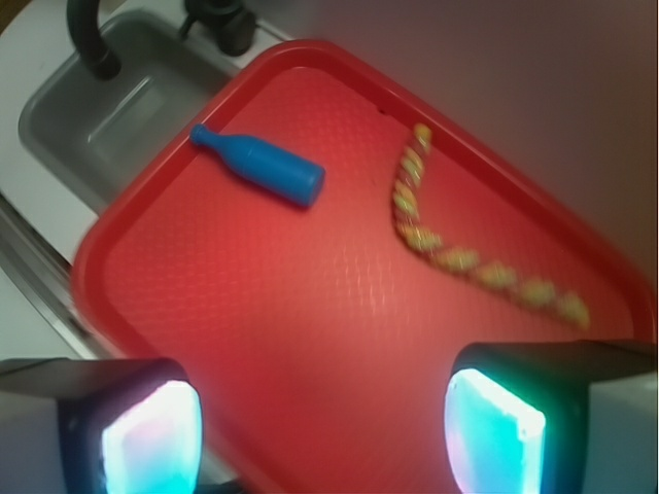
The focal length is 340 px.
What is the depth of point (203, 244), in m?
0.271
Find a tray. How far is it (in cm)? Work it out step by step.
Position in the image: (316, 337)
Edges: (207, 444), (495, 157)
Size in the image = sqrt((495 - 207)**2 + (444 - 157)**2) = 407 px
Actual size ~ 31.3 cm
Distance = focal length * actual size / size in the image = 340 * 31.3 / 407 = 26.1 cm
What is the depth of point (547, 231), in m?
0.271
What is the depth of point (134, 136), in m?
0.296
